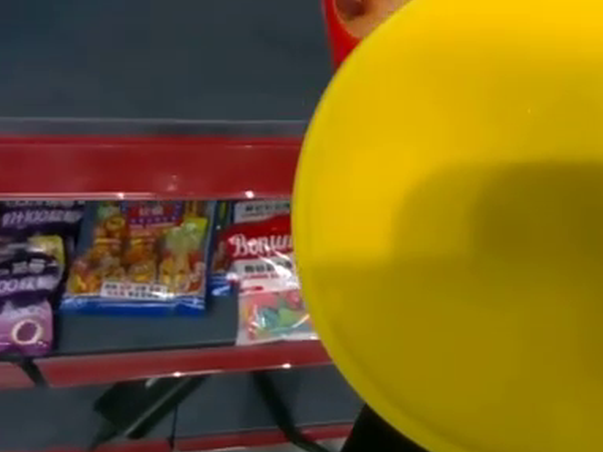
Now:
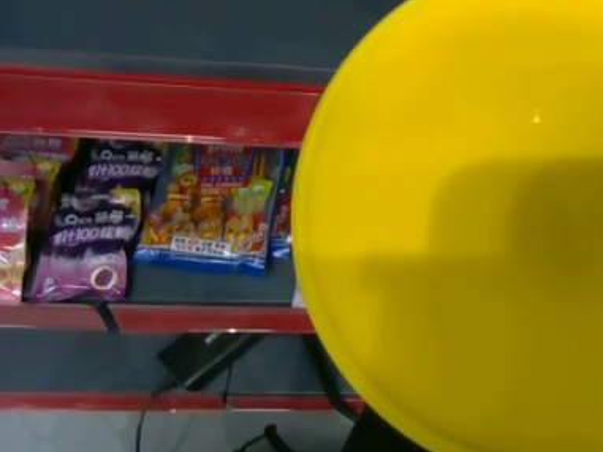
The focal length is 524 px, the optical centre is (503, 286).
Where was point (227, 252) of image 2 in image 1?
[162, 294]
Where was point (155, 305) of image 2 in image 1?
[88, 356]
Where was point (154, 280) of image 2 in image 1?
[83, 330]
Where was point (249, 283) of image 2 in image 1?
[187, 325]
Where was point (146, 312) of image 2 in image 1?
[77, 363]
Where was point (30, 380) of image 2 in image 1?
out of view
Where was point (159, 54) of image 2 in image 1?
[79, 113]
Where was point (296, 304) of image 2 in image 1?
[240, 341]
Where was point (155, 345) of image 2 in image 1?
[89, 396]
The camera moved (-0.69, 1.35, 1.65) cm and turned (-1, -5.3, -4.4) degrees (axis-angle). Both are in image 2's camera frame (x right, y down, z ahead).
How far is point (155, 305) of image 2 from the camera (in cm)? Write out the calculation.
In image 1: (88, 356)
Lens distortion: small
Corrected for the turn = (88, 356) rotated by (1, 5.3, 4.4) degrees = (159, 314)
Parallax in y = 314 - 305 = 9 px, too small to triangulate
Estimated depth ≈ 67.9 cm
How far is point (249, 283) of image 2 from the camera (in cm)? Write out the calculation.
In image 1: (187, 325)
Lens distortion: small
Corrected for the turn = (187, 325) rotated by (1, 5.3, 4.4) degrees = (248, 293)
Parallax in y = 293 - 283 = 10 px
Pixels from centre = 293 - 286 = 7 px
Depth = (focal length · move down - pixels from centre · move ahead) / parallax = (524 · 1.35 - 7 · 1.65) / 10 = (707.4 - 11.55) / 10 = 695.85 / 10 = 69.6 cm
